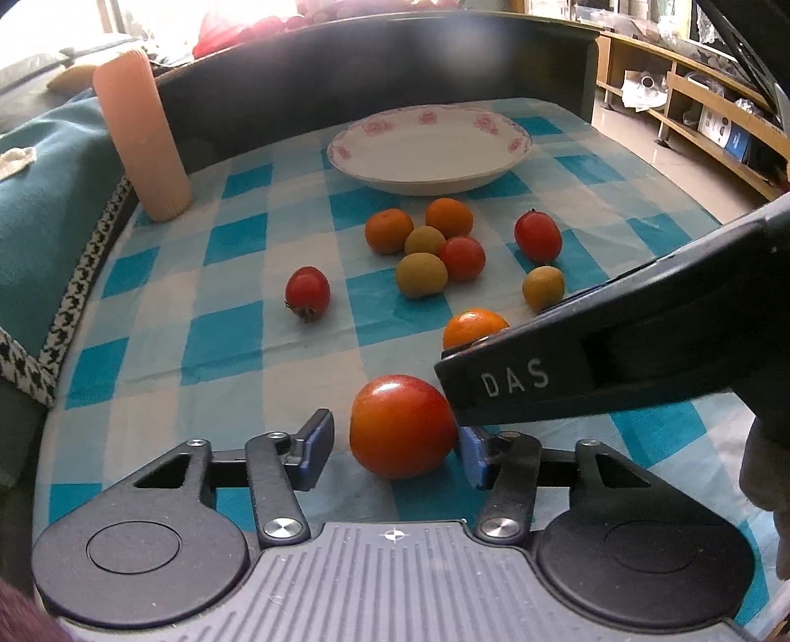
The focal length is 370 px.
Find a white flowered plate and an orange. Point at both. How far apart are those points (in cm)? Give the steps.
White flowered plate: at (426, 150), depth ≈ 33.0 cm
Orange: at (388, 230), depth ≈ 23.5 cm
Gap across the image ≈ 11.8 cm
Depth gap = 33.0 − 23.5 = 9.5 cm
Total distance = √(gap across the image² + depth gap²) = √(11.8² + 9.5²) = 15.1 cm
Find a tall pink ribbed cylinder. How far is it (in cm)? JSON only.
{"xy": [124, 85], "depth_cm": 20.5}
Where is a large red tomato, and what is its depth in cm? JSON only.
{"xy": [404, 431], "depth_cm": 12.9}
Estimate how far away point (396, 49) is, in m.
0.336
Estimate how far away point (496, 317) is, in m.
0.172
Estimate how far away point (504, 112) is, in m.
0.396
